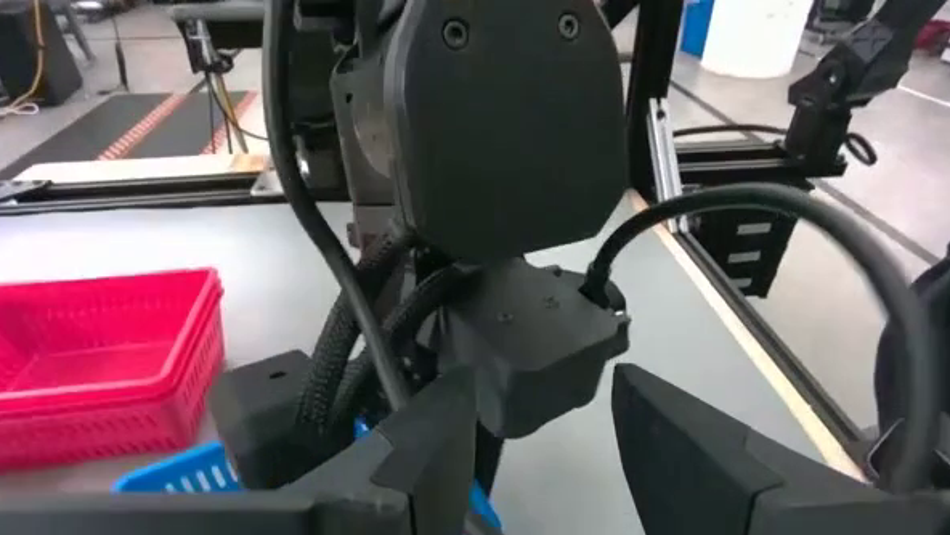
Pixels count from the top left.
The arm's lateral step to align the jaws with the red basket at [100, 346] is 31.8 centimetres left.
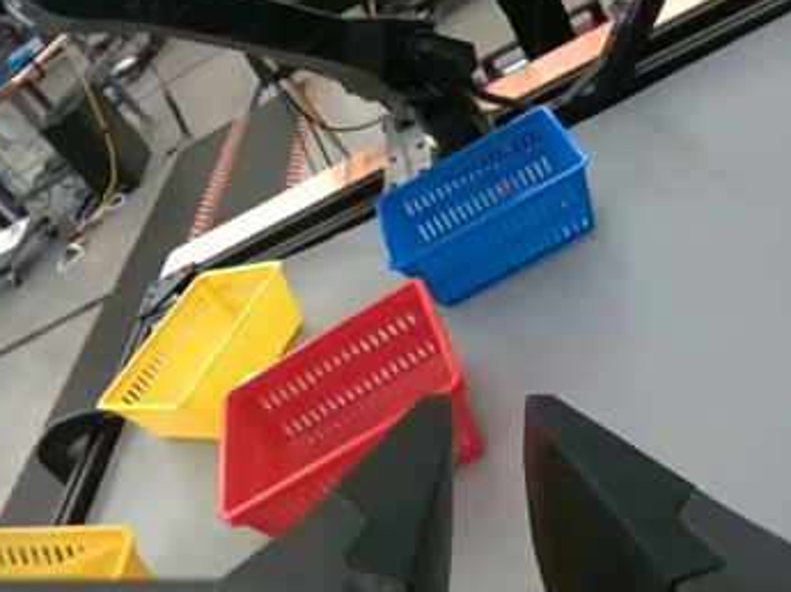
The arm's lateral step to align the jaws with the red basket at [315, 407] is 8.7 centimetres left.
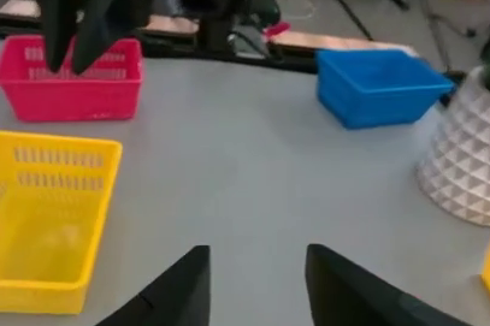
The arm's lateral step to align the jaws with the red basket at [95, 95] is 15.6 centimetres left.
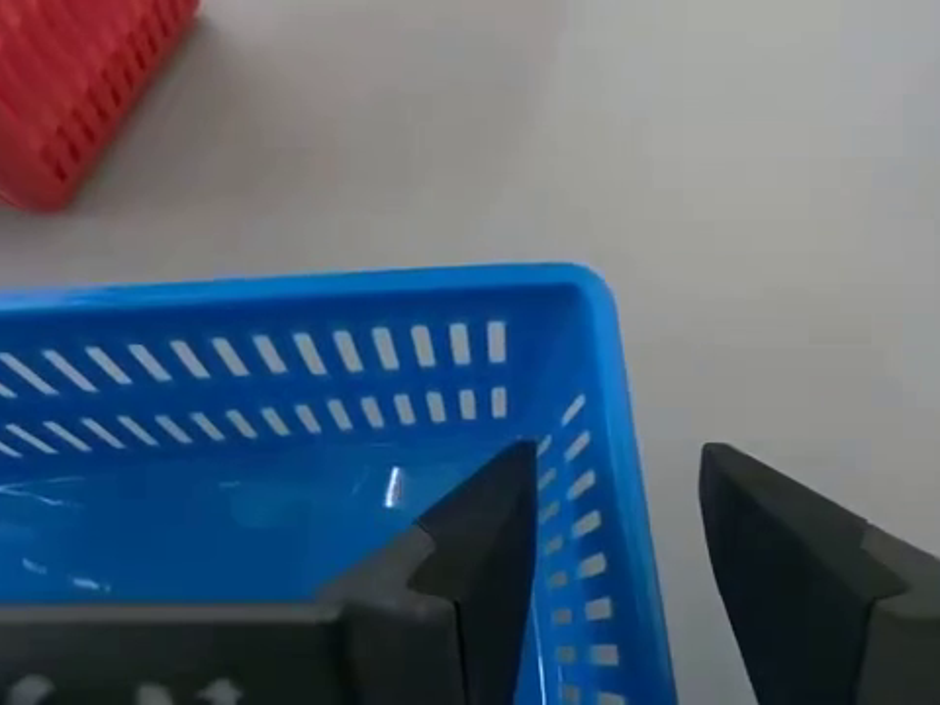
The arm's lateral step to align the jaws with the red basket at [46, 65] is 15.4 centimetres left.
